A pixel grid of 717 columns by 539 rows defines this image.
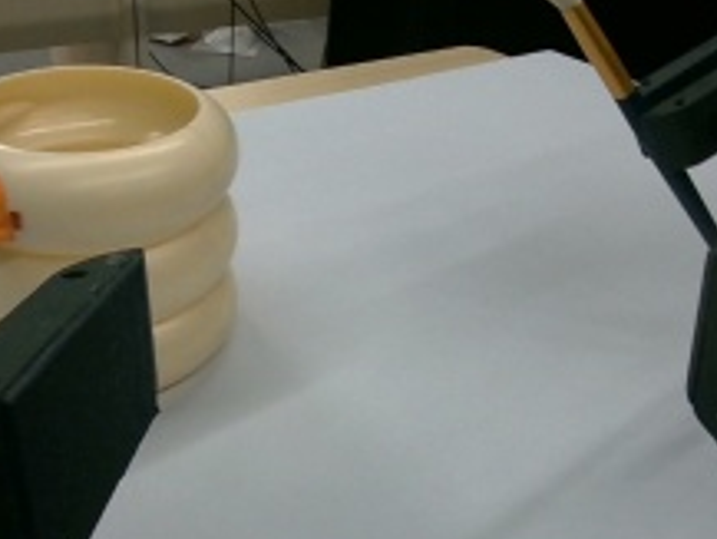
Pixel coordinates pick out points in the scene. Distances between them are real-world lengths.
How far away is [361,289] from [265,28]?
5.289 ft

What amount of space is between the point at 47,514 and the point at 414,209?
0.348 m

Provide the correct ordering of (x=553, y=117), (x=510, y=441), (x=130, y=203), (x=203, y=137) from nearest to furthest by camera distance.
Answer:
(x=130, y=203) < (x=203, y=137) < (x=510, y=441) < (x=553, y=117)

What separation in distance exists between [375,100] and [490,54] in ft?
0.812

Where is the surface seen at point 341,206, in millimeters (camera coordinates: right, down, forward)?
(-9, -36, 402)

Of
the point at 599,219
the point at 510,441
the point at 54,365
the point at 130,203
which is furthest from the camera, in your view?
the point at 599,219

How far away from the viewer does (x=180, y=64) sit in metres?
2.331

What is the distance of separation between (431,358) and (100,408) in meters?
0.227

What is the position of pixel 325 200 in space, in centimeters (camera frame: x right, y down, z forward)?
(-1.9, -4.0, 40.8)

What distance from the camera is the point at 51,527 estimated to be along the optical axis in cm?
7.2

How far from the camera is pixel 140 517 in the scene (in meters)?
0.225

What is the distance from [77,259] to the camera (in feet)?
0.733

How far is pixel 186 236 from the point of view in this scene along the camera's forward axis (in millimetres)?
242

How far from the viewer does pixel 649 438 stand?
27.6 centimetres

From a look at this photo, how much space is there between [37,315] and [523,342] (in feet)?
0.863

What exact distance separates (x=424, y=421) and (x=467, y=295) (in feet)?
0.290

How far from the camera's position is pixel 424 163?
0.460 meters

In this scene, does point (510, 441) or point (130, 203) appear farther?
point (510, 441)

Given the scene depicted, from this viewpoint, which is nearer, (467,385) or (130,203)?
(130,203)

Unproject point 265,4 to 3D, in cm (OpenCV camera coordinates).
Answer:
(-23.3, -67.0, 177.9)

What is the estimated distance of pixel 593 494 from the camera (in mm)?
250

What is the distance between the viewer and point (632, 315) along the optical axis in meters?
0.342

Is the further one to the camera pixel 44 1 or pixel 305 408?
pixel 44 1
